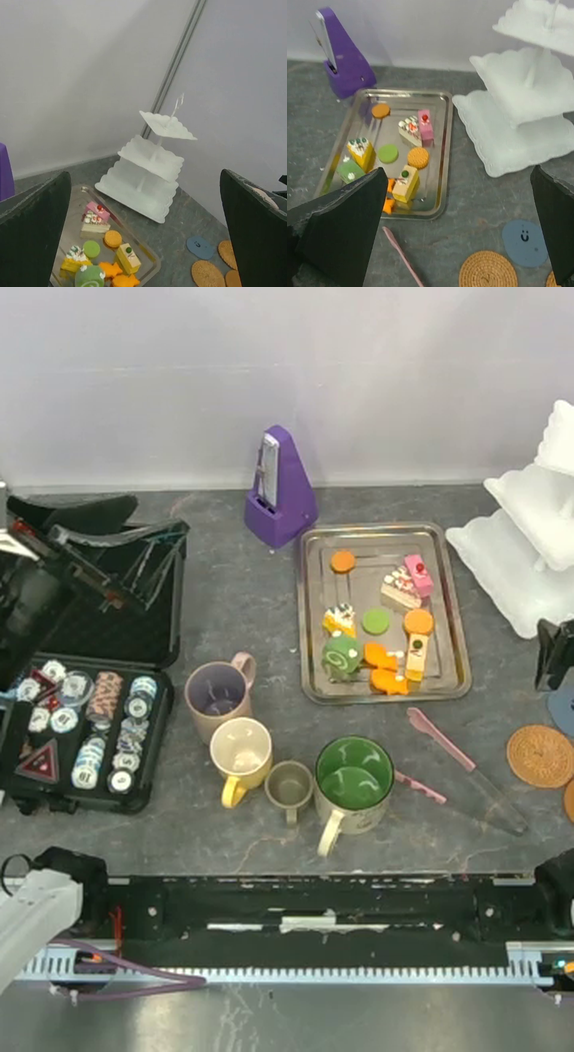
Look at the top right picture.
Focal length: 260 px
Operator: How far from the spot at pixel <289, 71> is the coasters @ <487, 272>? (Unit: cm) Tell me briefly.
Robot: Approximately 74.0 centimetres.
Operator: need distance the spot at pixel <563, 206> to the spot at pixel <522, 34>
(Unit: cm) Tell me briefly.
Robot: approx 36.3 centimetres
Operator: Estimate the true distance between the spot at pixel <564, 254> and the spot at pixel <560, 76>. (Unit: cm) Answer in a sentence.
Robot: My estimate is 49.6 centimetres.
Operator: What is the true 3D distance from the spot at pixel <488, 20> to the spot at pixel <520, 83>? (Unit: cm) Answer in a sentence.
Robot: I get 23.4 centimetres.
